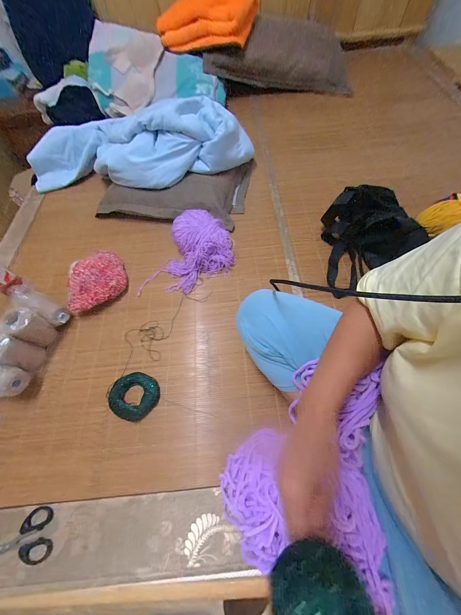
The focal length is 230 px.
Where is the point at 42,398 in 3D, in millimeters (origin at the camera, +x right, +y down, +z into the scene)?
(-427, 208, 524)

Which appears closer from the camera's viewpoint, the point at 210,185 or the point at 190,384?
the point at 190,384

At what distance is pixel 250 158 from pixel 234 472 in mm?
945

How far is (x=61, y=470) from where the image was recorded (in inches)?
18.07

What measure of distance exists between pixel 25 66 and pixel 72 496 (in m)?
1.902

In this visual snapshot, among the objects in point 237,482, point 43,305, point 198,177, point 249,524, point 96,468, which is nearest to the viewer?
point 249,524

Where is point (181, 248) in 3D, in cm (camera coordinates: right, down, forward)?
(-13.8, -16.6, 64.9)

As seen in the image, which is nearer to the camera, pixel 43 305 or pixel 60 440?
pixel 60 440

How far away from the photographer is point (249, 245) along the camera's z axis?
0.709 m

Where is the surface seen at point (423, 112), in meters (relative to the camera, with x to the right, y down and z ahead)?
(0.655, -0.660, 0.780)

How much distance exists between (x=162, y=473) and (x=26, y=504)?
257mm

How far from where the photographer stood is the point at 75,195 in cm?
80.7

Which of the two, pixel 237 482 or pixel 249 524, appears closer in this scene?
pixel 249 524

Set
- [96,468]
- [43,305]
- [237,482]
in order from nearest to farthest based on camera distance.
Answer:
[237,482]
[96,468]
[43,305]

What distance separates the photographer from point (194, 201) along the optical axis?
734 millimetres

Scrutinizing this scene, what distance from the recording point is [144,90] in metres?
1.026

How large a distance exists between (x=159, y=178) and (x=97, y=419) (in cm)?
67.5

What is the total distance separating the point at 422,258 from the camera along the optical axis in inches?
9.84

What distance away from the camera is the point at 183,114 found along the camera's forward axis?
649 millimetres

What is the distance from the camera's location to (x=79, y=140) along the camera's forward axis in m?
0.823

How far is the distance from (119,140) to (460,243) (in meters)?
0.920

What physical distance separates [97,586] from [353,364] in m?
0.557

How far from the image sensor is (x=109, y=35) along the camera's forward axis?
0.862 m
